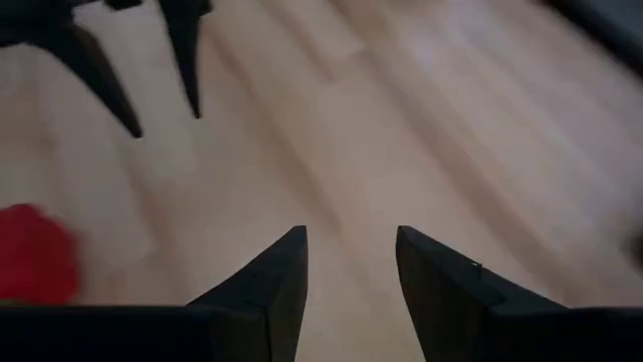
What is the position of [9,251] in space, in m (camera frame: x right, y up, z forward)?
(-0.192, -0.042, 0.198)

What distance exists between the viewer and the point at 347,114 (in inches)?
12.77

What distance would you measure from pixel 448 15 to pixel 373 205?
27.1 centimetres

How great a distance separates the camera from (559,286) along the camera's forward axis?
0.26 metres

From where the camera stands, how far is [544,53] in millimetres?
376

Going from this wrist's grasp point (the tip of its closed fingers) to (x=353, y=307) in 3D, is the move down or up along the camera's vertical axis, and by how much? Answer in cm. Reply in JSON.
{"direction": "down", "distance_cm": 7.6}

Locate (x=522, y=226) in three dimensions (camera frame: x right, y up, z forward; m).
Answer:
(0.174, -0.038, 0.284)

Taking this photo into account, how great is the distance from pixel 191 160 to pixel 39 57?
0.682 ft

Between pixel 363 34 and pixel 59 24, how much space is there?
28.8cm

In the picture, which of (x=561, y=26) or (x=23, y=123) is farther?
(x=561, y=26)

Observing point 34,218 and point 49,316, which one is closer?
point 49,316

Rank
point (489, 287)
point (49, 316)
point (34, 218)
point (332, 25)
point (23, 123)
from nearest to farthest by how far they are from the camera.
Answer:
point (49, 316) < point (489, 287) < point (34, 218) < point (23, 123) < point (332, 25)

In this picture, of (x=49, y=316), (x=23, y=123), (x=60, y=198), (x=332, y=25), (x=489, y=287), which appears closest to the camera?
(x=49, y=316)

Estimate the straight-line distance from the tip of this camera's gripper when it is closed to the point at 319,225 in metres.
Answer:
0.17

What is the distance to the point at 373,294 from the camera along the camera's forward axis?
0.25 metres

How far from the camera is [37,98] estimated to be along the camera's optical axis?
0.31 m

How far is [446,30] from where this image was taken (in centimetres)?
38.3

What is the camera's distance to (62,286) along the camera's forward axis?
0.23 meters

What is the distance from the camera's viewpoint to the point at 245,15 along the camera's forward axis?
37.6cm

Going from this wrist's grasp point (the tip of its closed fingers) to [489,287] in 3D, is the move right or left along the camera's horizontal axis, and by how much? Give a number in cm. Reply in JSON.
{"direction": "right", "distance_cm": 2.3}

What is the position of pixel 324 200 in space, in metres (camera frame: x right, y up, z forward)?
(0.000, -0.015, 0.285)

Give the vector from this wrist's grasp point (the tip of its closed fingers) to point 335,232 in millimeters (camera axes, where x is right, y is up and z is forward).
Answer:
(-1, -23, 164)

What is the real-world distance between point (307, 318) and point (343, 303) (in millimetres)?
29

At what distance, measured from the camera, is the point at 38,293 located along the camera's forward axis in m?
0.21

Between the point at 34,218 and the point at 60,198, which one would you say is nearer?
the point at 34,218

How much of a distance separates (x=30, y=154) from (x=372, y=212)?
0.31 m

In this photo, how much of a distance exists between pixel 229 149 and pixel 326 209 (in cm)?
10.5
